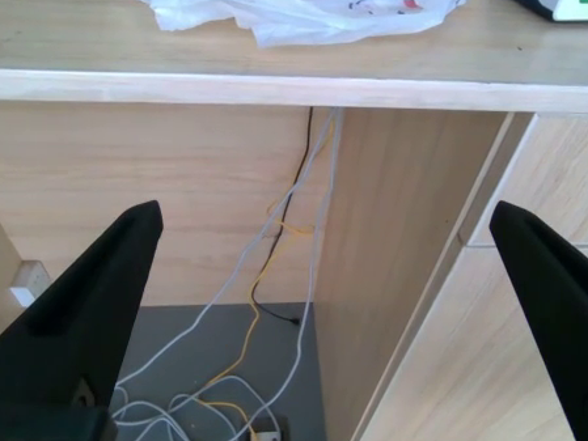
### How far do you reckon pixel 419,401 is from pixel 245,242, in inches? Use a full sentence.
The actual distance between pixel 419,401 and pixel 245,242 is close to 22.8 in.

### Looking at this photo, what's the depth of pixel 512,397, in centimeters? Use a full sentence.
The distance from the camera to pixel 512,397 is 60.7 cm.

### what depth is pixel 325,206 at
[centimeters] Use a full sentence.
Looking through the camera, pixel 325,206 is about 96.6 cm away.

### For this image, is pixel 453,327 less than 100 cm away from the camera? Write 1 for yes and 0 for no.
1

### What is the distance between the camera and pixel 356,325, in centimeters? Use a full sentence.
Looking through the camera, pixel 356,325 is about 73.1 cm away.

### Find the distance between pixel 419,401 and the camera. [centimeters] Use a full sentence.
In camera coordinates, pixel 419,401 has a depth of 59.6 cm.

